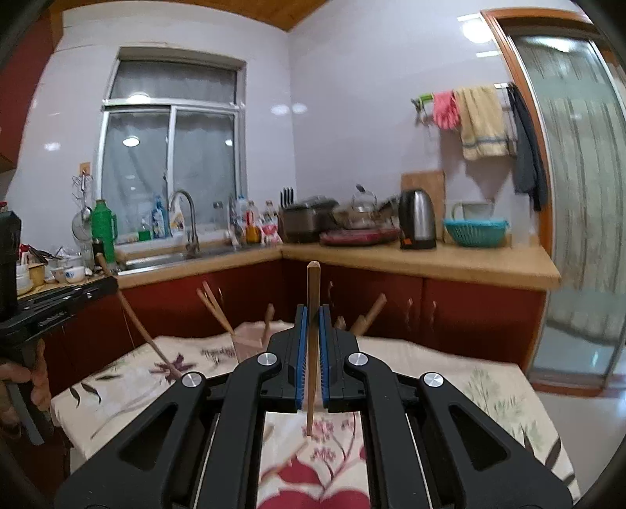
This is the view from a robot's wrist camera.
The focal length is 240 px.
Input: Estimate the camera's range to the spot at (366, 150).
a. 2.3 m
b. 1.4 m
Output: b
Input: Farther one, the spot at (353, 120) or the spot at (376, 394)?
a. the spot at (353, 120)
b. the spot at (376, 394)
Output: a
Input: Of the spot at (411, 192) and the spot at (287, 83), which is a longer way from the camera?
a. the spot at (411, 192)
b. the spot at (287, 83)
Output: b
Input: Who's farther from the camera here, the spot at (248, 146) or the spot at (145, 172)?
a. the spot at (248, 146)
b. the spot at (145, 172)
Output: a
